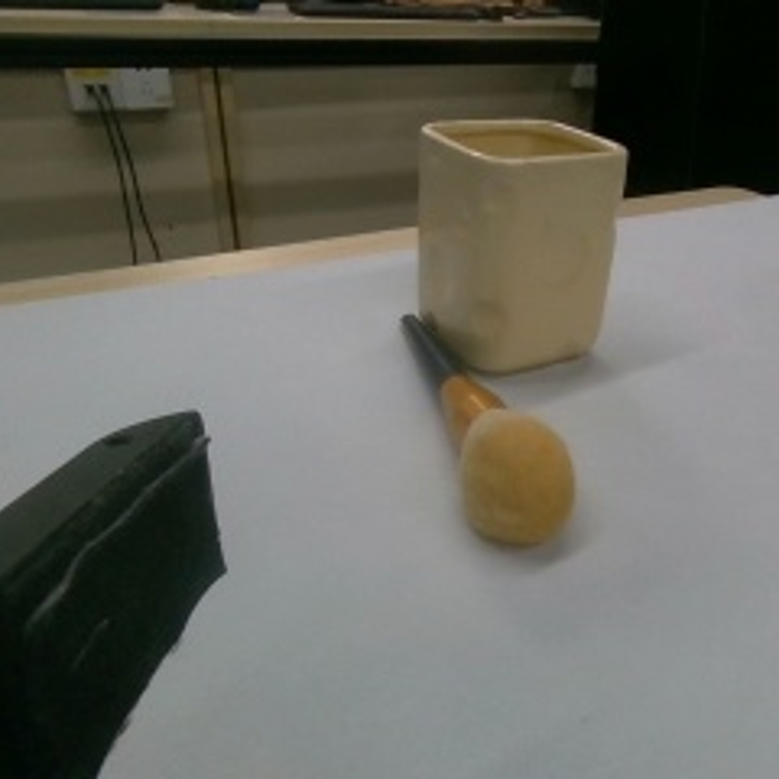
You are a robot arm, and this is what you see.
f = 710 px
The cup — real length? Give it in cm.
=> About 13 cm, I think.
More than 20 cm wide: is that true of the cup?
=> no
